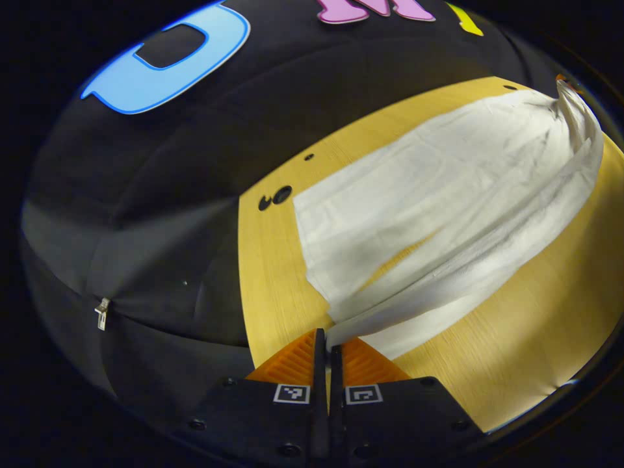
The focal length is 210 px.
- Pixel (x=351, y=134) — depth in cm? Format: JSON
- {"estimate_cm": 45.3}
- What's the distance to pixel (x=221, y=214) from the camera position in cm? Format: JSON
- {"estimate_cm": 56.2}
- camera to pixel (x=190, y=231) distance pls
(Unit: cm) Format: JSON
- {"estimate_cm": 51.4}
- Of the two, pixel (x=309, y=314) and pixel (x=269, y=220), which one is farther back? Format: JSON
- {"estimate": "pixel (x=269, y=220)"}
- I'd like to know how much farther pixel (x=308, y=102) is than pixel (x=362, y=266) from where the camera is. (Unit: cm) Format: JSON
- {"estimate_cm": 10.3}
